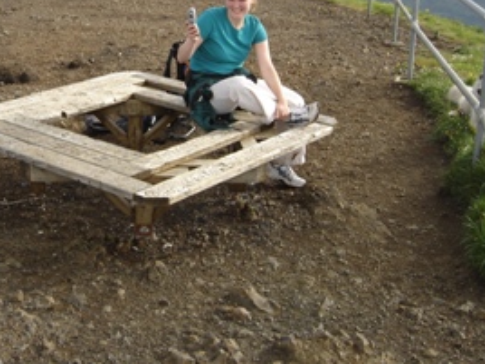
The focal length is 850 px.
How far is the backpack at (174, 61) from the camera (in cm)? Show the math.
Opposite edges: (182, 41), (174, 77)
Actual span ≈ 29.0 cm
Span in pixels = sqrt((182 - 174)^2 + (77 - 41)^2) = 37 px
Depth = focal length * actual span / span in pixels = 850 * 29.0 / 37 = 666.2 cm
